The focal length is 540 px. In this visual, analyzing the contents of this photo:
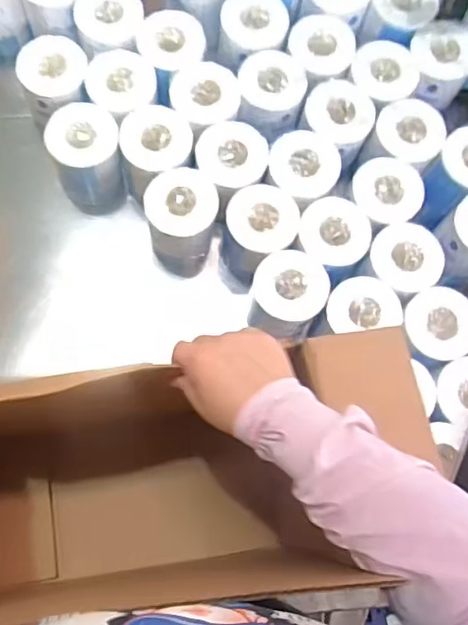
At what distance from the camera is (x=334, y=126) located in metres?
0.816

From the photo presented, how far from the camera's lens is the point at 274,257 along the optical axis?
74.0 cm

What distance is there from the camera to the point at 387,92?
2.780 feet

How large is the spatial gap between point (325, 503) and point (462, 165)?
61.0cm

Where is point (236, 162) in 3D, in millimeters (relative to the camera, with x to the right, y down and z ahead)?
(1, -207, 785)

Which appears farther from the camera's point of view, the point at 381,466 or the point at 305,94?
the point at 305,94

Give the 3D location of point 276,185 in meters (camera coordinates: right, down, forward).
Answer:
(0.057, -0.171, 0.777)

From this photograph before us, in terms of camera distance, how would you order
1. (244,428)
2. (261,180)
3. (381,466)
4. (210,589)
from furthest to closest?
(261,180), (210,589), (244,428), (381,466)

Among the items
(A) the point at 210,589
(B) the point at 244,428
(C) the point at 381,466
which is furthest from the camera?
(A) the point at 210,589

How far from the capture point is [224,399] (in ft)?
1.385

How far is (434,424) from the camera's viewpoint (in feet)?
2.305

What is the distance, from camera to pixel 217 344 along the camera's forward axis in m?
0.443

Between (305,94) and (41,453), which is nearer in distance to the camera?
(41,453)

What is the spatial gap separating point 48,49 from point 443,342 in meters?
0.687

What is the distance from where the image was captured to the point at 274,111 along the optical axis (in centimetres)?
83.5

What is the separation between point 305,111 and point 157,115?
0.695ft

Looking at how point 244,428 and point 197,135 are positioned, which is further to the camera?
point 197,135

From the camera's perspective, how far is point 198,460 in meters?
0.727

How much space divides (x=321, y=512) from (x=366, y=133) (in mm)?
592

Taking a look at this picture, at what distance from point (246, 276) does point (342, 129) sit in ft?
0.799

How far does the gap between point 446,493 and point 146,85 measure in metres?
0.685

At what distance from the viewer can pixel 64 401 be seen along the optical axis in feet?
2.358

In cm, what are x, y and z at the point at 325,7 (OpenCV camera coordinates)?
(13.7, -46.3, 90.6)
